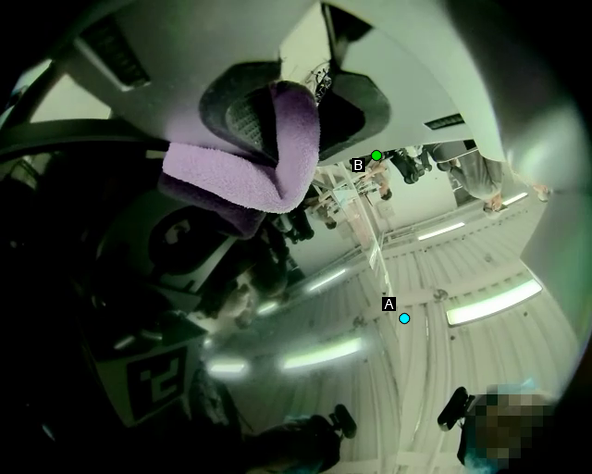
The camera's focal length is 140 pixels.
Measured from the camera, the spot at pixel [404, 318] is 1.72 m away.
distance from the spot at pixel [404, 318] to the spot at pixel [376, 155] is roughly 2.82 m
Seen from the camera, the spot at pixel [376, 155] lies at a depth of 2.05 m.
